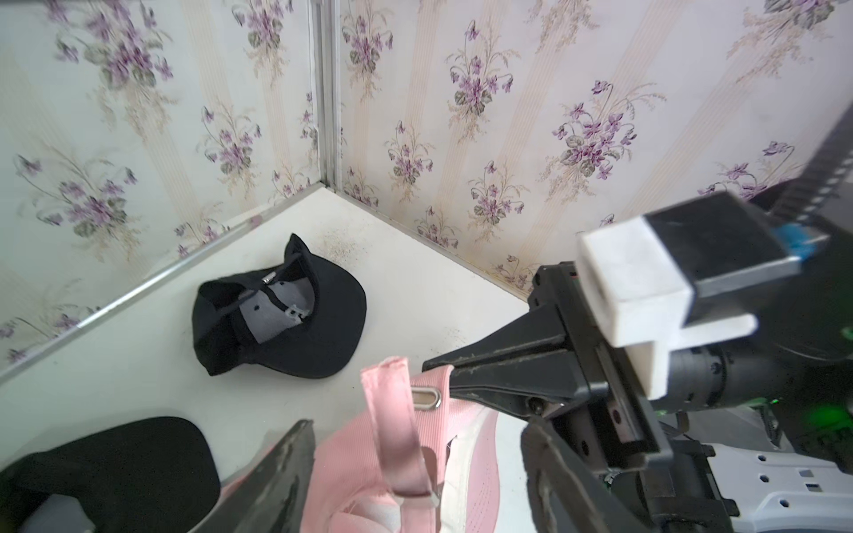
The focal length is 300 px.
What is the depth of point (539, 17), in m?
0.440
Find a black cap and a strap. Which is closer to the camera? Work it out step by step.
Black cap: at (309, 350), depth ≈ 44.6 cm
Strap: at (386, 383), depth ≈ 11.5 cm
Comparison: 11.5 < 44.6
Answer: strap
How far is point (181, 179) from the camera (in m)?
0.509
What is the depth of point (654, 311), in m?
0.088
